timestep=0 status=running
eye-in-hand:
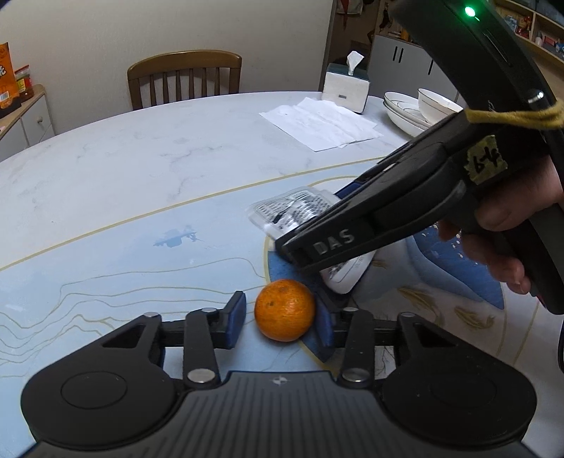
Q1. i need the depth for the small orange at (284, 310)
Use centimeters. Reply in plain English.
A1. Roughly 13.4 cm.

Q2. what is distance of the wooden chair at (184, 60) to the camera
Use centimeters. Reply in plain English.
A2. Maybe 82.0 cm.

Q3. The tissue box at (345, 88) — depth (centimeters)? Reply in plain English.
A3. The tissue box at (345, 88) sits about 43.8 cm away.

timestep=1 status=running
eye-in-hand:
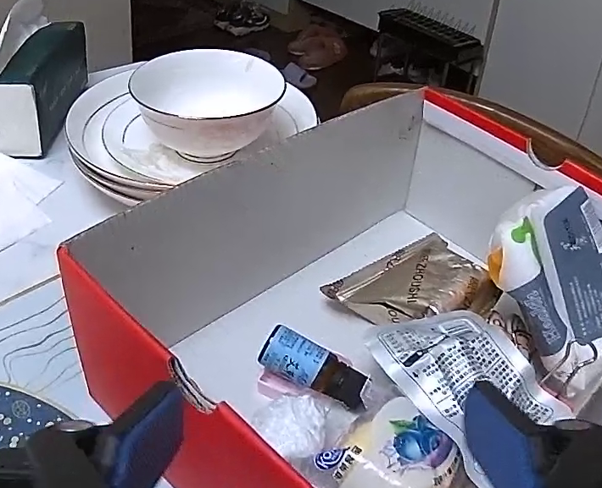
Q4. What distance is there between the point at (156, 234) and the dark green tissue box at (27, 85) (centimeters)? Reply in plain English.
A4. Just about 25.0 cm.

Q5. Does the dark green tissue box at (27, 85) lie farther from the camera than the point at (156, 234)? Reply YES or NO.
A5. YES

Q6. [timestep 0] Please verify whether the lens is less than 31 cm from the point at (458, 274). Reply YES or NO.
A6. YES

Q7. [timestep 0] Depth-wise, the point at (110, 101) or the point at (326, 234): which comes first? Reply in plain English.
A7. The point at (326, 234) is in front.

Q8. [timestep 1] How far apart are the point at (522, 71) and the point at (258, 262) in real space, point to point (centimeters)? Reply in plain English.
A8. Roughly 184.1 cm in a straight line.

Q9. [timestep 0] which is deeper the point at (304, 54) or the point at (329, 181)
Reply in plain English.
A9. That's the point at (304, 54).

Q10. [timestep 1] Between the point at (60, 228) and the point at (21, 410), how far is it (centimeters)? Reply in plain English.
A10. Somewhere around 16.5 cm.

